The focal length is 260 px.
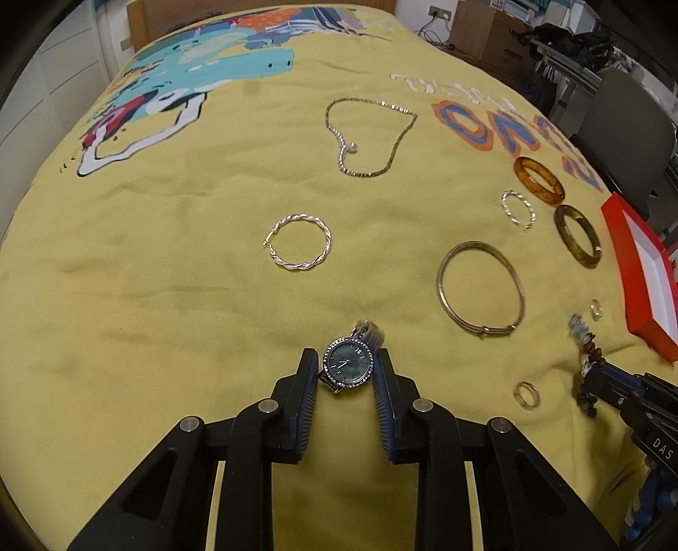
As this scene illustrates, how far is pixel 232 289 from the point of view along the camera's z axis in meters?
0.141

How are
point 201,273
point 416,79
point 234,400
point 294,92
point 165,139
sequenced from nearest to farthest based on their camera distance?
point 234,400 < point 201,273 < point 165,139 < point 294,92 < point 416,79

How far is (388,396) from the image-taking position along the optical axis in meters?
0.086

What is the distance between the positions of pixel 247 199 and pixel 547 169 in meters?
0.343

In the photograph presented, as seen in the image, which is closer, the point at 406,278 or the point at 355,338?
the point at 355,338

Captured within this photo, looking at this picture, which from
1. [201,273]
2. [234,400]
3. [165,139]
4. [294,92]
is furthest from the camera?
[294,92]

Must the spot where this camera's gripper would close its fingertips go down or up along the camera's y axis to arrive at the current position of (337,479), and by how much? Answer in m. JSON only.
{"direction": "down", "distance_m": 0.057}

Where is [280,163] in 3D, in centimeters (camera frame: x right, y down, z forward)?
(-5.1, -9.9, 18.6)

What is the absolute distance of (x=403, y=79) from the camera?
31.0 cm

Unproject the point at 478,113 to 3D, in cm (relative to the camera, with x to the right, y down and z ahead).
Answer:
(19.1, -25.0, 27.5)

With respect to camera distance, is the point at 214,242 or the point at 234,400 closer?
the point at 234,400

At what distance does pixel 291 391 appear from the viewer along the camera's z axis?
88mm

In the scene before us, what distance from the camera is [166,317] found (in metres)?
0.130

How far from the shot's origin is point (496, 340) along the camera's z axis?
13.7 centimetres

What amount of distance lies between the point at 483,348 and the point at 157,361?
0.190 meters

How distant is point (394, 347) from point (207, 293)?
11.0cm

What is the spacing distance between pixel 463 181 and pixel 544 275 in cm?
10.3

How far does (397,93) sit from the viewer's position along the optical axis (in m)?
0.270

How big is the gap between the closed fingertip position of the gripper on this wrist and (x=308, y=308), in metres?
0.032

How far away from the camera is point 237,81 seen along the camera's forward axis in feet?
0.912

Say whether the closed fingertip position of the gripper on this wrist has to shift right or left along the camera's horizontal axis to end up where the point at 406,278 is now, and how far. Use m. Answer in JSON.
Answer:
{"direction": "right", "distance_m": 0.036}

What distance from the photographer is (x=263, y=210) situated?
0.165 meters

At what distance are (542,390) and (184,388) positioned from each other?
0.706 ft

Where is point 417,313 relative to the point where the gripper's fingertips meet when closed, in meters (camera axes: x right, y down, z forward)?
(0.041, -0.021, 0.011)

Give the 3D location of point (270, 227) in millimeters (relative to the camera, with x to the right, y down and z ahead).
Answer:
(-48, -39, 160)

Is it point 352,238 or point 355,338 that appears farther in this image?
point 352,238

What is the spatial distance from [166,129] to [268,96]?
0.440ft
